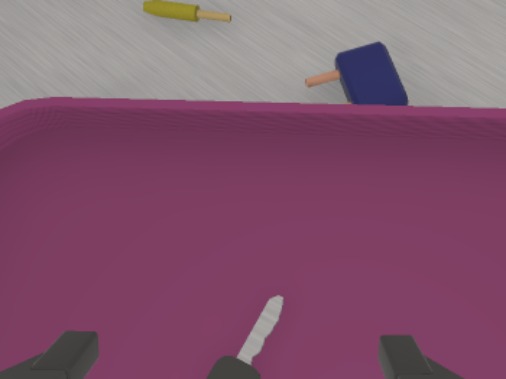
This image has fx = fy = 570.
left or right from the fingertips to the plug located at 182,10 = left
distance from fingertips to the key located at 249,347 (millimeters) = 71
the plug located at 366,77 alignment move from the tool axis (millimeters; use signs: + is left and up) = -50, 75
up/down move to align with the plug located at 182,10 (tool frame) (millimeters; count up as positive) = 109
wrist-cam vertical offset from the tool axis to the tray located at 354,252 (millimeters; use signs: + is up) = 3
